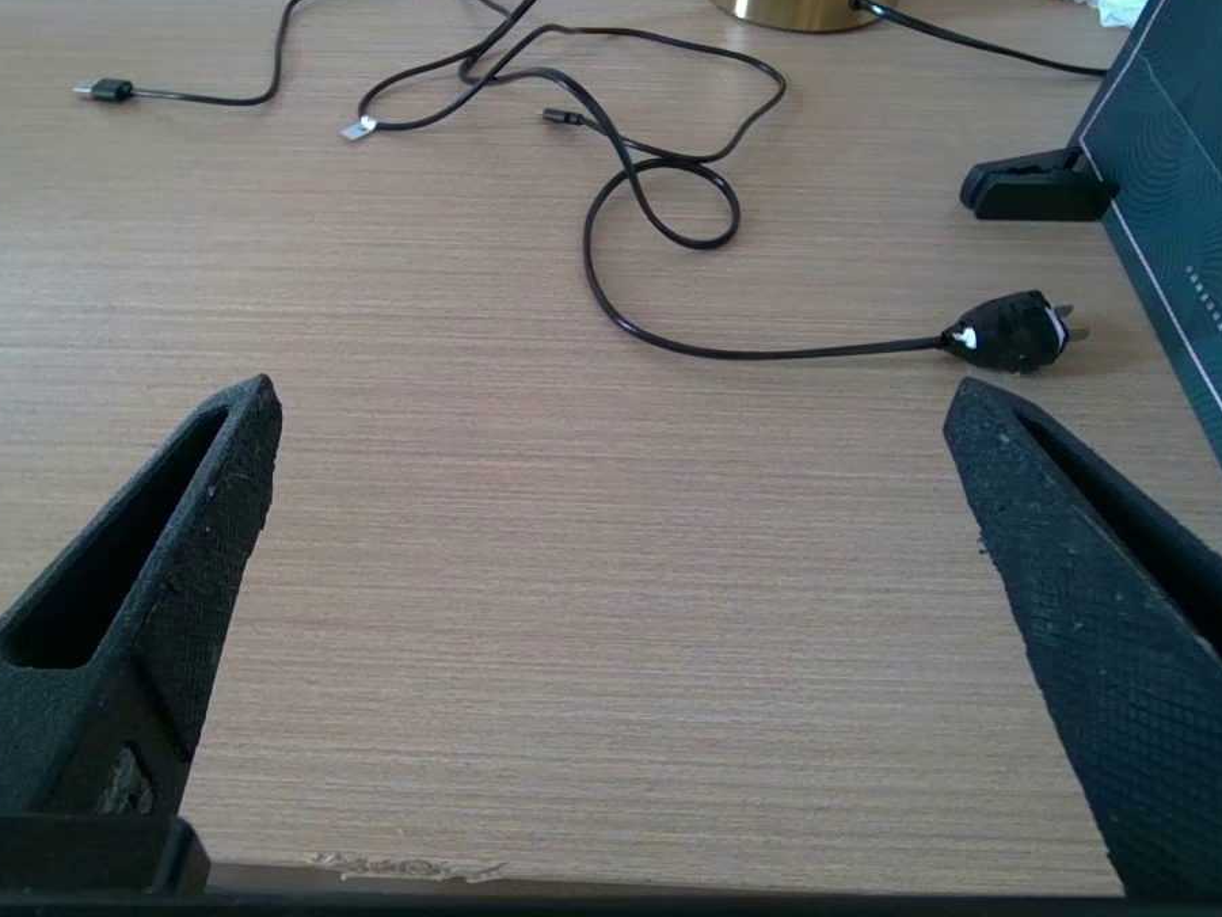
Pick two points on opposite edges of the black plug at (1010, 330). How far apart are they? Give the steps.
True size ≈ 3.1 cm
Opposite edges: (997, 298), (1028, 372)
Size in pixels = √((1028 − 997)² + (372 − 298)²) = 80 px
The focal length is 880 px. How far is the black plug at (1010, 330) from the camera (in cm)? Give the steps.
Distance from the camera = focal length × true size ÷ size in pixels = 880 × 3.1 ÷ 80 = 34.1 cm
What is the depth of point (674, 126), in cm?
43.7
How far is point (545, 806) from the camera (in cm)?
25.0
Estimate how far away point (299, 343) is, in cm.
35.3
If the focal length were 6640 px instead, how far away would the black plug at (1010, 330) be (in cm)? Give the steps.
Distance from the camera = focal length × true size ÷ size in pixels = 6640 × 3.1 ÷ 80 = 257.3 cm
